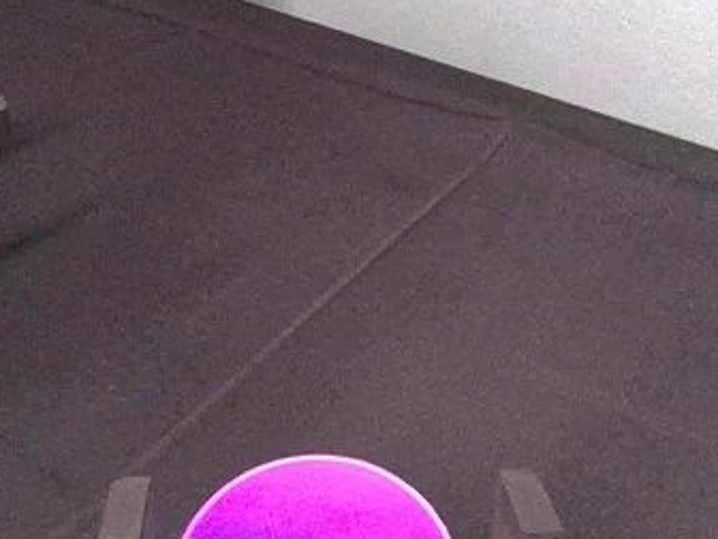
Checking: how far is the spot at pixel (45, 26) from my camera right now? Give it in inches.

I'd say 24.3 in.

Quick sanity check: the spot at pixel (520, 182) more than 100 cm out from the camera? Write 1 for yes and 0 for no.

0

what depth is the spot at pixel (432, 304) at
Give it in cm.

Maybe 38.3 cm.

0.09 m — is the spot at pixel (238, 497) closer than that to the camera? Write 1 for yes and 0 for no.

0

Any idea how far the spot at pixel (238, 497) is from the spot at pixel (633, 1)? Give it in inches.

25.6 in

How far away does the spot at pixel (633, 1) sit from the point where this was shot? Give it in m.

0.731 m.

